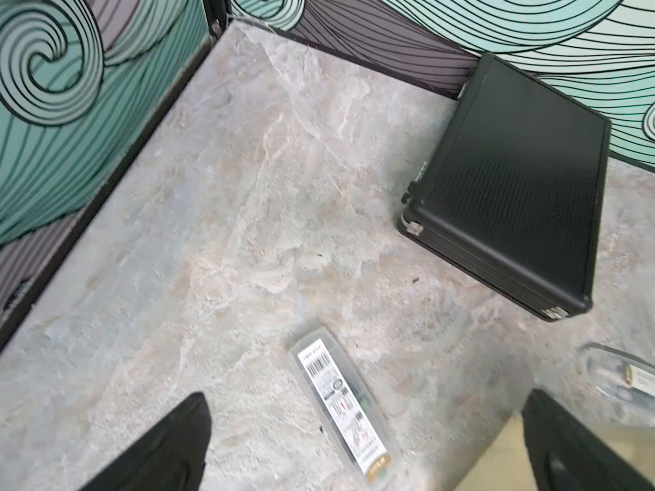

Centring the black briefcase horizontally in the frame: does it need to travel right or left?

left

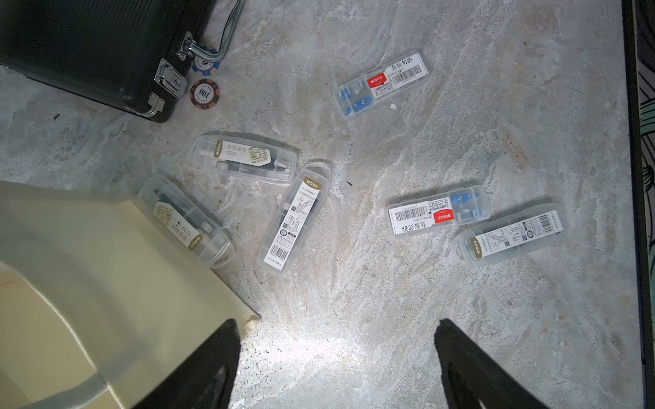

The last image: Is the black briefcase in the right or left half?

left

